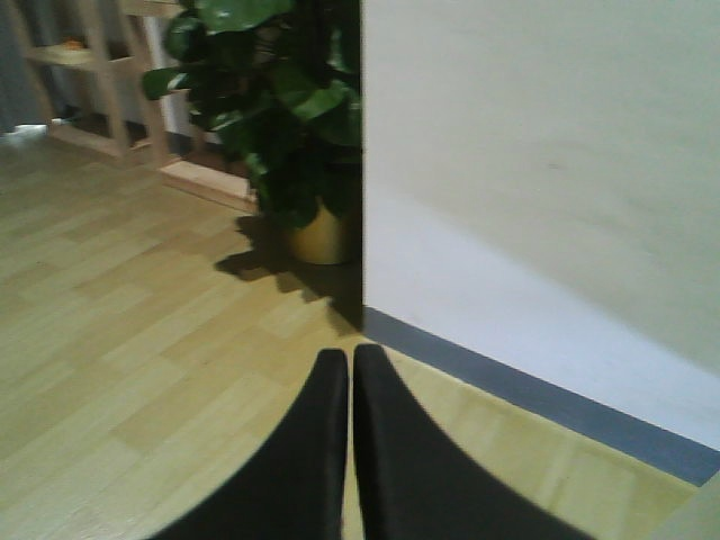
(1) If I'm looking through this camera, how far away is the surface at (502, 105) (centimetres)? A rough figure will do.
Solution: Depth: 106 centimetres.
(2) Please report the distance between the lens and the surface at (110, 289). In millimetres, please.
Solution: The surface at (110, 289) sits about 1828 millimetres away.
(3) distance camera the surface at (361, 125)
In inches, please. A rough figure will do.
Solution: The camera is 56 inches from the surface at (361, 125).
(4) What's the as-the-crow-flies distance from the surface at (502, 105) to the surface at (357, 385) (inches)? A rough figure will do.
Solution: It comes to 41 inches.
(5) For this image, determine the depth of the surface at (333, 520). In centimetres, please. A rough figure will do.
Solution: About 6 centimetres from the camera.
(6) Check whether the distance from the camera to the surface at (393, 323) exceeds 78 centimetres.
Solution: yes
